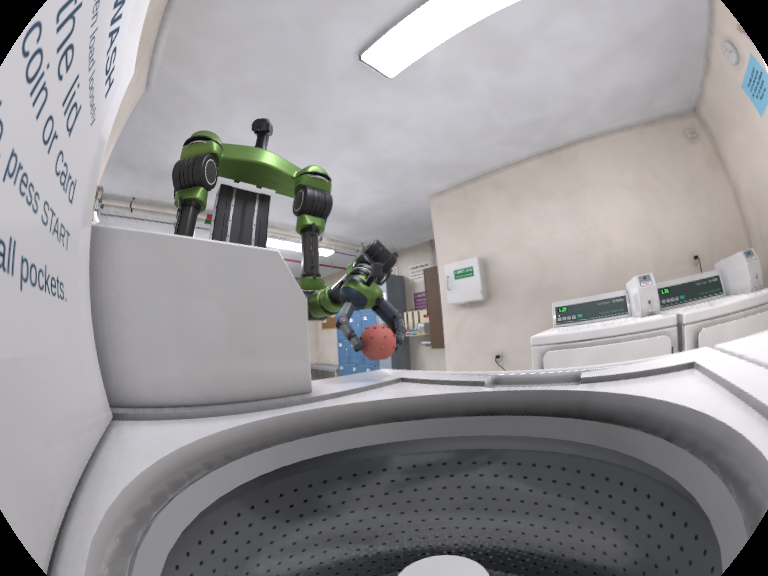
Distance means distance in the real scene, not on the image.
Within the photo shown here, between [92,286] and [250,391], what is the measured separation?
0.234m

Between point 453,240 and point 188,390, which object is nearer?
point 188,390

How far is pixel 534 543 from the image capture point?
0.244 meters

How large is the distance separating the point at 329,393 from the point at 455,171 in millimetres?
2178

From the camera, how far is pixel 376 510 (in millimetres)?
336

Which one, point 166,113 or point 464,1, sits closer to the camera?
point 464,1

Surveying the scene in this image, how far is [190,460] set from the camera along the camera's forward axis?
0.149 m

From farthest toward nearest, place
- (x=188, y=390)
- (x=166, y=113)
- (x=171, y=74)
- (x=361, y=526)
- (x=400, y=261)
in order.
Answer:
(x=400, y=261), (x=166, y=113), (x=171, y=74), (x=361, y=526), (x=188, y=390)

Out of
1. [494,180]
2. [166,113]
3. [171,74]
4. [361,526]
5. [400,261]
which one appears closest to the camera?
[361,526]

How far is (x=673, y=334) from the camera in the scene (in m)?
0.581

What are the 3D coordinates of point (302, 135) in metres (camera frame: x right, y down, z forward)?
(-0.541, -1.013, 1.520)

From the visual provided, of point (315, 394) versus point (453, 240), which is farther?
point (453, 240)

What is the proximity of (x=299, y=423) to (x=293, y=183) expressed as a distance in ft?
2.965

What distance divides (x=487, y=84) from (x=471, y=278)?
4.639 feet

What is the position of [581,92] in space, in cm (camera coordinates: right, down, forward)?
(122.9, -121.7, 101.6)

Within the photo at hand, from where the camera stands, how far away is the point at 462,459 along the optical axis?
0.351 metres

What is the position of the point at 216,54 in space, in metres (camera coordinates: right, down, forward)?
(-0.809, -1.127, 0.750)

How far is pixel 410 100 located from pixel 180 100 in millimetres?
1366

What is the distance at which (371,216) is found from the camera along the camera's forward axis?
9.562ft

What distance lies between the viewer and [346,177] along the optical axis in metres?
2.100

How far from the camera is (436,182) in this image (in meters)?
2.256

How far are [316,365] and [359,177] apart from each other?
3948 mm

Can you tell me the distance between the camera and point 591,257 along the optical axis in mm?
1463
